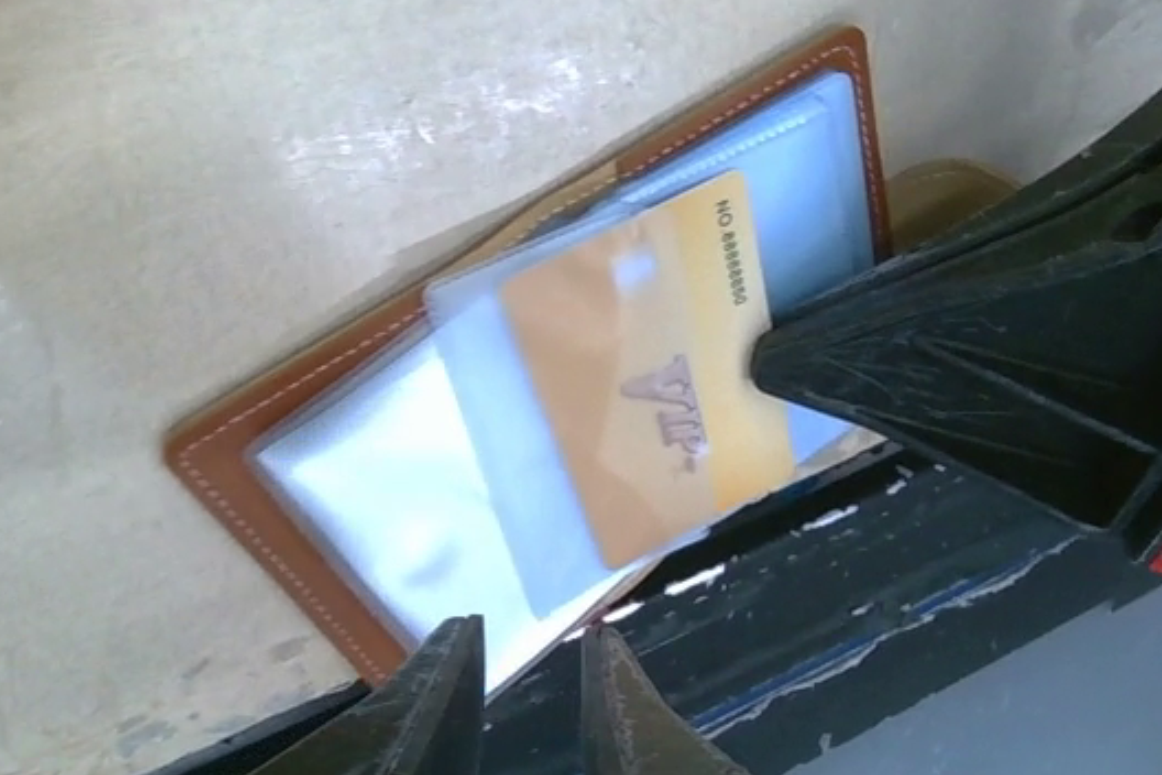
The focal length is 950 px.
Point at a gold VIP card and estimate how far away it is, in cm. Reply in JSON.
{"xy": [634, 315], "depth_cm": 19.3}
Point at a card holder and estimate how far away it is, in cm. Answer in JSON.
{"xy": [278, 525], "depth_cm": 19.1}
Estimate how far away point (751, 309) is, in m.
0.20
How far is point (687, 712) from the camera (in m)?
0.29
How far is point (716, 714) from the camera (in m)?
0.30
